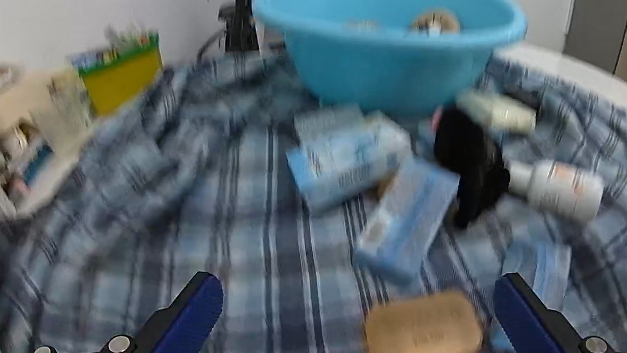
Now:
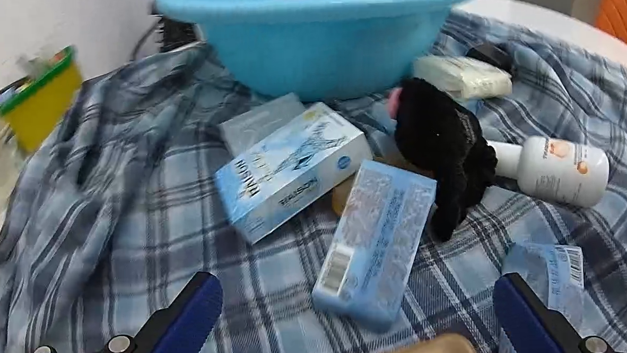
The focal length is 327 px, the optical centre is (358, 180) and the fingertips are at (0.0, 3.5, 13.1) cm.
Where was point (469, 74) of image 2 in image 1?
[500, 109]
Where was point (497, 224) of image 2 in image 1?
[505, 223]
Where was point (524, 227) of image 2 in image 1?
[526, 229]
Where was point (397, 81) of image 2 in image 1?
[440, 107]
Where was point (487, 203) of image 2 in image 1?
[499, 209]
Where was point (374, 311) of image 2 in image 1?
[399, 268]
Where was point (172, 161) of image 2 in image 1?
[247, 141]
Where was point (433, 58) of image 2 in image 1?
[473, 93]
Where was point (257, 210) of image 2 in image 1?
[320, 184]
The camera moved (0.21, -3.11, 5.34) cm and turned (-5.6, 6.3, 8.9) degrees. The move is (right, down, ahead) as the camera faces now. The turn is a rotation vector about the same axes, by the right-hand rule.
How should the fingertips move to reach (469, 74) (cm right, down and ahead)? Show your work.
Same point in image 1: (500, 109)
Lens distortion: too large to triangulate
Depth ≈ 23.0 cm
Right of the camera ≈ 8.5 cm
Down from the camera ≈ -8.1 cm
Offset = (right, down, depth) - fingertips = (8.5, -8.1, 23.0) - (0.0, 3.5, 13.1) = (8.5, -11.6, 9.9) cm
If I closed now, would that point be between the fingertips? no
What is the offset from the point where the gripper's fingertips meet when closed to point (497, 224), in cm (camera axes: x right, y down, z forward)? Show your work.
Same point in image 1: (505, 223)
Lens distortion: small
Corrected for the turn = (505, 223) rotated by (5.6, -6.3, -8.9) degrees = (465, 170)
Parallax in y = 170 - 224 = -54 px
Pixels from centre = 170 - 180 = -10 px
Depth = (focal length × move down - pixels from centre × move ahead) / parallax = (327 × (-3.11) - (-10) × 5.34) / (-54) = (-1016.97 - (-53.4)) / (-54) = -963.57 / (-54) = 17.8 cm
Right of the camera ≈ 8.2 cm
Down from the camera ≈ 2.6 cm
Offset = (right, down, depth) - fingertips = (8.2, 2.6, 17.8) - (0.0, 3.5, 13.1) = (8.2, -0.9, 4.7) cm
If I closed now, would that point be between the fingertips? no
